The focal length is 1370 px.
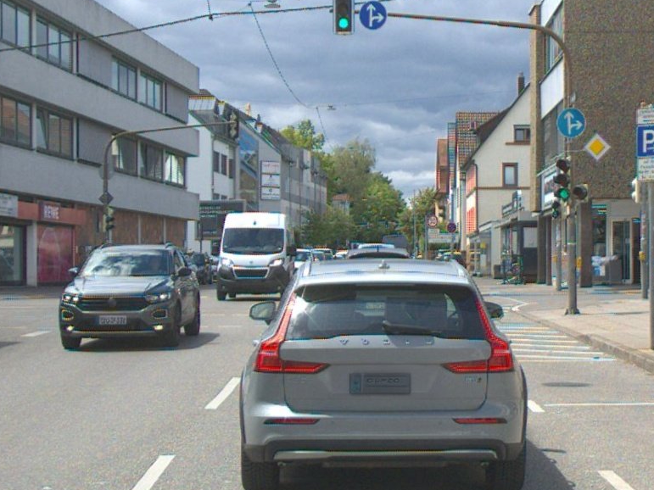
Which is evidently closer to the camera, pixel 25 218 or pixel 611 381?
pixel 611 381

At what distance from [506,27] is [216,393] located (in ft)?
51.1

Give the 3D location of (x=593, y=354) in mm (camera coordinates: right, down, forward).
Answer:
(3871, 1518, 19692)

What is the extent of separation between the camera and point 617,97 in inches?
1787

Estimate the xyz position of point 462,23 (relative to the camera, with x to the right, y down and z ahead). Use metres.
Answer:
(2.84, -4.42, 28.63)

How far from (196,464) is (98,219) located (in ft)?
156

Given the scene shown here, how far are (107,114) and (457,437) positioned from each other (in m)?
57.5

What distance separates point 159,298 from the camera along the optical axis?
2138 cm

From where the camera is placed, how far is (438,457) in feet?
26.2

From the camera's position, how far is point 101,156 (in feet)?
212

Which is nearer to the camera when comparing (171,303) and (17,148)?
(171,303)

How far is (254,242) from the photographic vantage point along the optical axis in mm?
41385

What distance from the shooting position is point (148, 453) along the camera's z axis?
10715 millimetres

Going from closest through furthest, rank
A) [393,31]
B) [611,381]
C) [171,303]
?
[611,381] < [171,303] < [393,31]

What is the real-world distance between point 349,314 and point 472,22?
20.5 m

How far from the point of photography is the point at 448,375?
26.1 ft

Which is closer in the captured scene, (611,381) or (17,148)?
(611,381)

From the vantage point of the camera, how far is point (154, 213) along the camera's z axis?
72.3 m

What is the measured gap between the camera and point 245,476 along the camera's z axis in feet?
27.9

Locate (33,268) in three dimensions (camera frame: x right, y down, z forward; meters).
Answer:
(-11.84, 0.92, 56.06)

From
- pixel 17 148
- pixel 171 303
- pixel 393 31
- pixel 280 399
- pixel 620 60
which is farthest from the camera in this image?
pixel 17 148

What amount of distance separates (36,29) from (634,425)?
4784 centimetres

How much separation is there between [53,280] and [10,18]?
34.2 ft
